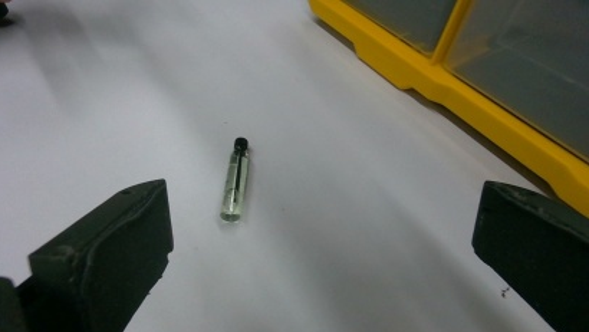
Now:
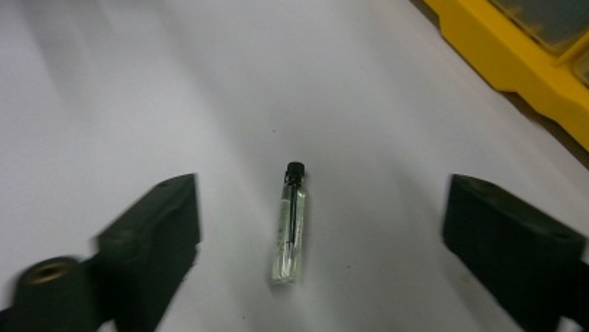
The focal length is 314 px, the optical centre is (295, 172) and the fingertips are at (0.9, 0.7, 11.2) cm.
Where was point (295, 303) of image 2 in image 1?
[239, 236]
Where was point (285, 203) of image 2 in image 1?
[232, 166]
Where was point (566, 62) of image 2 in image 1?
[438, 61]
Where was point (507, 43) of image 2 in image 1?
[399, 54]
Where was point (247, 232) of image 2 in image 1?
[202, 190]
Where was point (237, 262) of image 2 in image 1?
[193, 209]
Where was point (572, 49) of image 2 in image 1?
[437, 49]
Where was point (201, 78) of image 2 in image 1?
[169, 90]
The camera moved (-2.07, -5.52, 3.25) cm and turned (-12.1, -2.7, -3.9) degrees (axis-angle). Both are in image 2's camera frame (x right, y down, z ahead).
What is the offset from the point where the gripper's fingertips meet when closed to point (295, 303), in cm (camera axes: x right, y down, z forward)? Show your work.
In image 1: (239, 236)
Lens distortion: small
Without the rotation = (239, 236) rotated by (12.1, 2.7, 3.9) degrees = (253, 165)
Disparity in y = 165 - 303 = -138 px
Pixels from centre = 165 - 172 = -7 px
Depth = (focal length × move down - pixels from centre × move ahead) / disparity = (314 × (-5.52) - (-7) × 3.25) / (-138) = (-1733.28 - (-22.75)) / (-138) = -1710.53 / (-138) = 12.4 cm
Right of the camera = (x - centre x) × depth / focal length = (295 - 295) × 12.4 / 314 = 0.0 cm
Down from the camera = (y - centre y) × depth / focal length = (303 - 172) × 12.4 / 314 = 5.2 cm
Offset = (right, down, depth) - fingertips = (0.0, 5.2, 12.4) - (0.9, 0.7, 11.2) = (-0.9, 4.5, 1.2) cm
Is that point where the fingertips would close? no
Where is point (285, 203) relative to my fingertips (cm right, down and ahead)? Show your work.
In image 1: (232, 166)
Lens distortion: small
Without the rotation = (232, 166) rotated by (12.1, 2.7, 3.9) degrees = (249, 95)
Disparity in y = 95 - 203 = -108 px
Pixels from centre = 95 - 172 = -77 px
Depth = (focal length × move down - pixels from centre × move ahead) / disparity = (314 × (-5.52) - (-77) × 3.25) / (-108) = (-1733.28 - (-250.25)) / (-108) = -1483.03 / (-108) = 13.7 cm
Right of the camera = (x - centre x) × depth / focal length = (285 - 295) × 13.7 / 314 = -0.4 cm
Down from the camera = (y - centre y) × depth / focal length = (203 - 172) × 13.7 / 314 = 1.4 cm
Offset = (right, down, depth) - fingertips = (-0.4, 1.4, 13.7) - (0.9, 0.7, 11.2) = (-1.3, 0.7, 2.5) cm
Is that point where the fingertips would close? no
